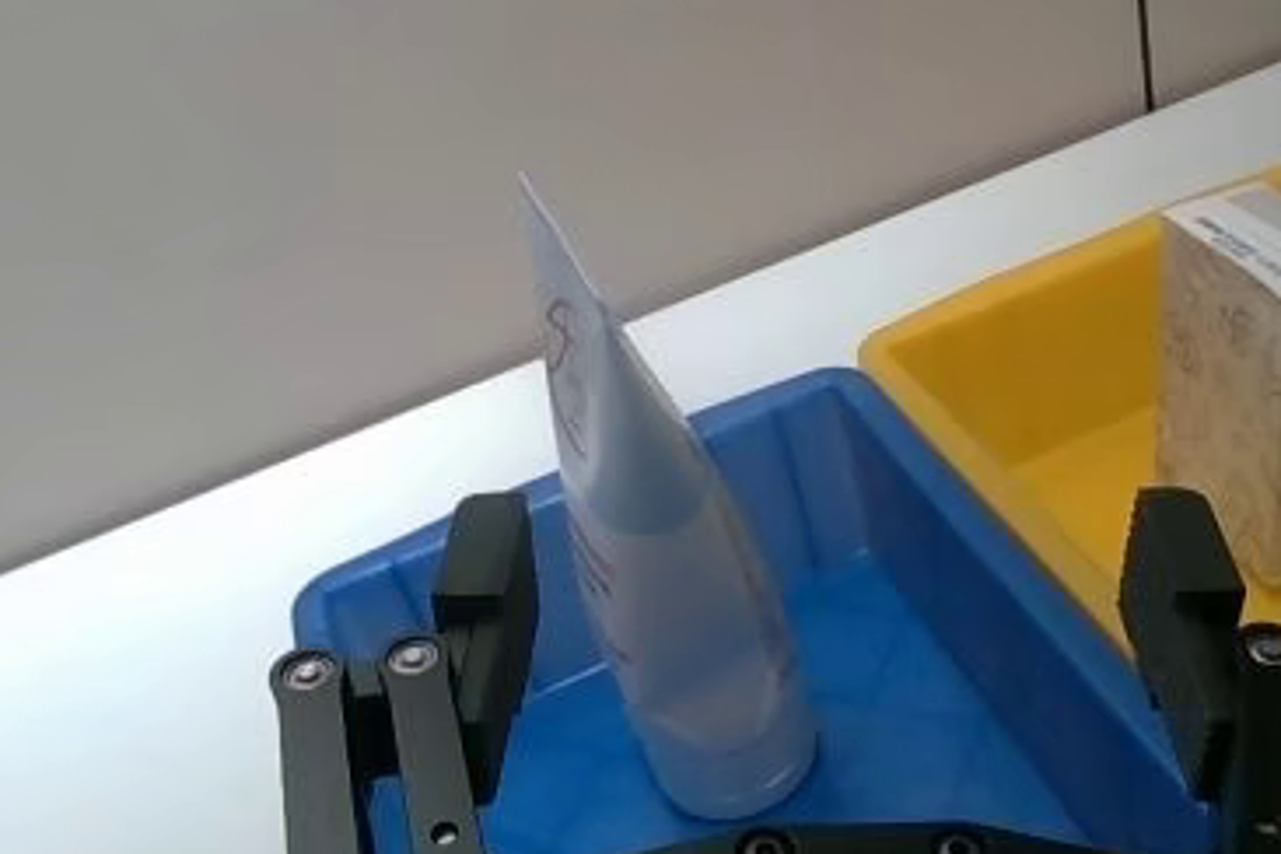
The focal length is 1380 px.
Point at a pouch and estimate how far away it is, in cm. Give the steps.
Position in the image: (663, 600)
Edges: (573, 525), (716, 467)
Size in the image = √((716 − 573)² + (525 − 467)²) = 154 px
True size ≈ 3.1 cm
Depth = focal length × true size ÷ size in the image = 1380 × 3.1 ÷ 154 = 27.8 cm
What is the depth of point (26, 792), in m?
0.40
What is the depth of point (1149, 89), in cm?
68.5
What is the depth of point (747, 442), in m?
0.38
